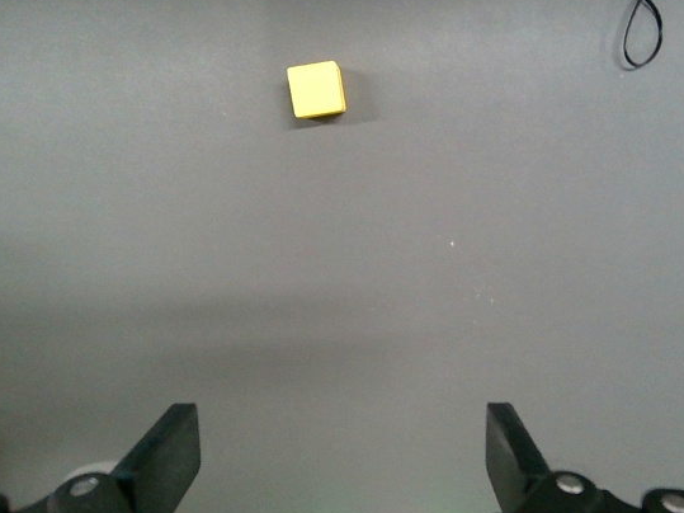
**I want to know how far the spot at pixel x=111, y=357 is from the camera. Measure in cm.**
Approximately 64.4 cm.

**Measure how far the spot at pixel x=36, y=206 and the spot at pixel x=322, y=173 are from each other. Measure in cm.**
Approximately 35.1 cm.

**What is the true 3D distance from the spot at pixel x=472, y=493 to the spot at pixel x=111, y=357, in cm?**
Approximately 50.5 cm.

**What distance separates the spot at pixel x=36, y=206 from the camera, in cm?**
Approximately 60.5 cm.

**Depth ordering question: the spot at pixel x=74, y=34 in front of the spot at pixel x=472, y=493 relative to the camera? Return a boolean.**
True

**Could you work out the distance between the spot at pixel x=1, y=177 and the spot at pixel x=74, y=34, in cm?**
Approximately 19.2 cm.

**The spot at pixel x=322, y=173 is how far from the camera, in cm?**
Approximately 56.6 cm.

**How far back from the lens is the spot at pixel x=1, y=177, in cm?**
Approximately 60.0 cm.

